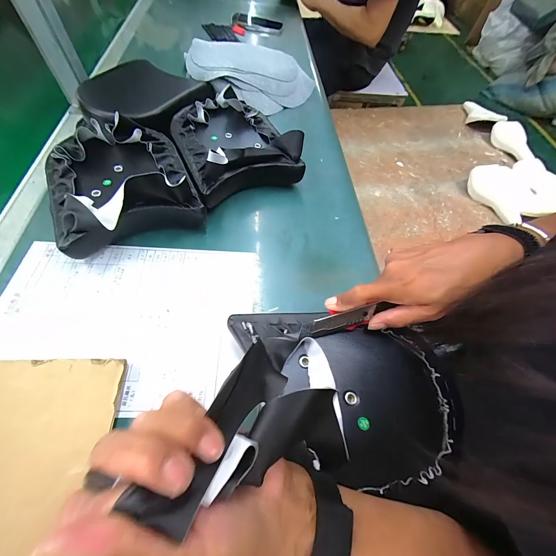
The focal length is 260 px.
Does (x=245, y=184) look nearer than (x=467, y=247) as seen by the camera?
No

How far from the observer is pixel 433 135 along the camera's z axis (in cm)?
101.4

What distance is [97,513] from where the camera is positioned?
10.1cm

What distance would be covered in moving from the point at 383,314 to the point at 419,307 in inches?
1.23

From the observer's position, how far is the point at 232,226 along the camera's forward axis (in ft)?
1.284

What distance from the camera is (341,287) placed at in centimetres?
36.0

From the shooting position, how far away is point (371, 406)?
248mm

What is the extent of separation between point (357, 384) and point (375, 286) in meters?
0.102

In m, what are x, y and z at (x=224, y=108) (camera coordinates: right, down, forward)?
(-0.096, -0.305, 0.466)

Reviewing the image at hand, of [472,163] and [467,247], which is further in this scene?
[472,163]

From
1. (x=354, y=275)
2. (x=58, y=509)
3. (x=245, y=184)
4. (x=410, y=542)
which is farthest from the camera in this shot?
(x=245, y=184)

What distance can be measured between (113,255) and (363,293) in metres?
0.324

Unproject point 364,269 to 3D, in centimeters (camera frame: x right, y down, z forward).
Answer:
(12.7, -1.3, 37.9)

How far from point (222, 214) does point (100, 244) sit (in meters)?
0.167

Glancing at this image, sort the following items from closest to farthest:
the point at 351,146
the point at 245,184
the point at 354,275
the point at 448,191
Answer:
the point at 354,275
the point at 245,184
the point at 448,191
the point at 351,146

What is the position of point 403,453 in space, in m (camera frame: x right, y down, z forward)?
(0.110, 0.154, 0.227)

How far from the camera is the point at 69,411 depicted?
0.241m

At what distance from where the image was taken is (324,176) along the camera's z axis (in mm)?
479

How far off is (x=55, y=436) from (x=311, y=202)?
43.0cm

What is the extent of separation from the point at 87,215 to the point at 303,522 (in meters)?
0.357

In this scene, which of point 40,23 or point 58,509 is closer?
point 58,509

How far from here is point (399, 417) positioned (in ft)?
0.804

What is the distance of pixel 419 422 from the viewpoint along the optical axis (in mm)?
241
